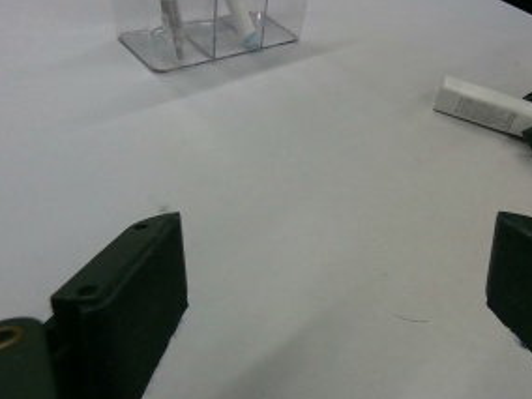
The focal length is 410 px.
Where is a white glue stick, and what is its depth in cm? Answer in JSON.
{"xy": [504, 113], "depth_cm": 27.3}
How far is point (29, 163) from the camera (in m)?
0.189
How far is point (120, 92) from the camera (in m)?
0.240
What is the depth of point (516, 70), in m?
0.367
